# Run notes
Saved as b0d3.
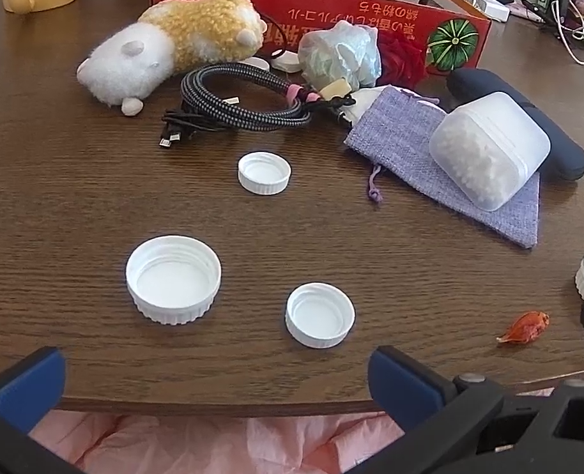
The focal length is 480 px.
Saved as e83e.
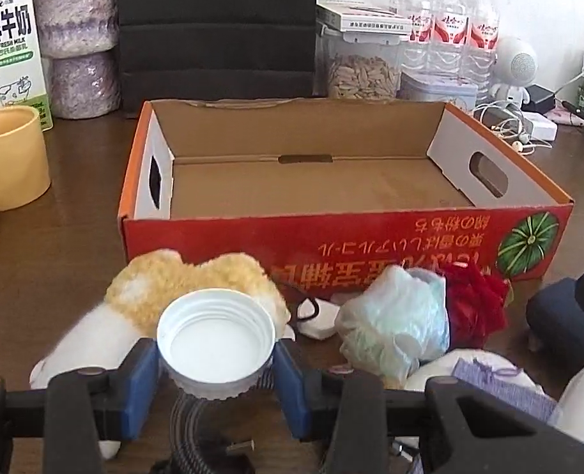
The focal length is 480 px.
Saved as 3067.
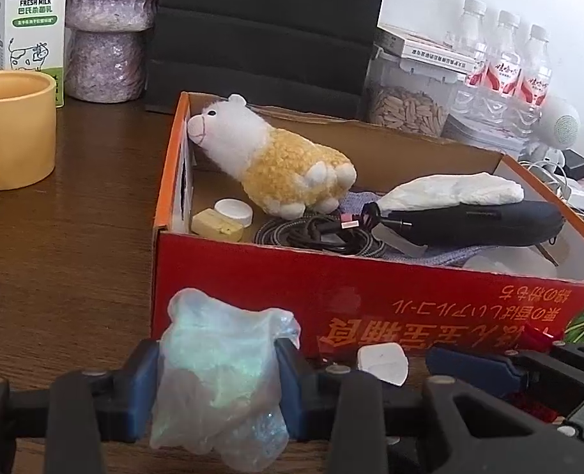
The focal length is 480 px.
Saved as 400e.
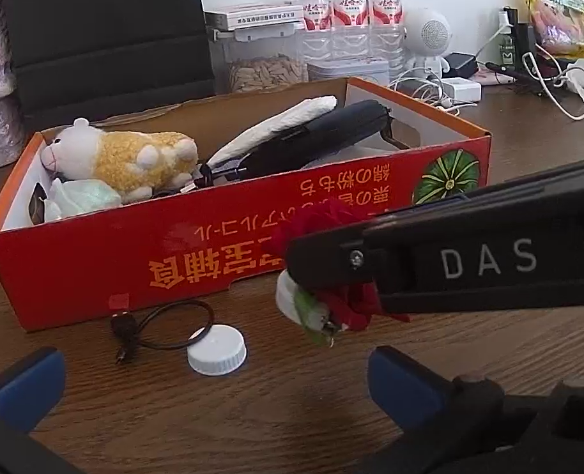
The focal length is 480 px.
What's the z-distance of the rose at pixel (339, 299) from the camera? 6.5 inches
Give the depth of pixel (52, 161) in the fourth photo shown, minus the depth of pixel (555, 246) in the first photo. 3.3 inches
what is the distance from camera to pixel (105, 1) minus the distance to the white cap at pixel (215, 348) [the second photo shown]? 14.6 inches
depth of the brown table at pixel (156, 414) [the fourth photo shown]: 8.1 inches
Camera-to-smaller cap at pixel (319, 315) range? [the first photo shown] 8.3 inches
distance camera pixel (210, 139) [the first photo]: 11.9 inches
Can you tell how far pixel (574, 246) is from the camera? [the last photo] 3.3 inches
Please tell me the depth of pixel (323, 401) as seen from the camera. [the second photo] 3.9 inches
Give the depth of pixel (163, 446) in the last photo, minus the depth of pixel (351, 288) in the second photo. -5.2 inches
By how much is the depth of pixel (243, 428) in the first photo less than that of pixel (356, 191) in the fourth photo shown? 2.8 inches
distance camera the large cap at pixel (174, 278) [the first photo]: 8.0 inches
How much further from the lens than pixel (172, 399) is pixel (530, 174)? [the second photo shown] 5.1 inches
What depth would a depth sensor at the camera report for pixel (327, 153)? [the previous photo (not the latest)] 14.7 inches
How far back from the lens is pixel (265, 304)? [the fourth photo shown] 10.8 inches
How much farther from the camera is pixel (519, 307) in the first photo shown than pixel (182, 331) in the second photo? 3.4 inches
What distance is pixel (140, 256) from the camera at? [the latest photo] 10.0 inches
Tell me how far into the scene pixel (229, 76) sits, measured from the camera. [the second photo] 23.3 inches
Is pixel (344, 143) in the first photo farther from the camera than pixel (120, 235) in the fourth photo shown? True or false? true
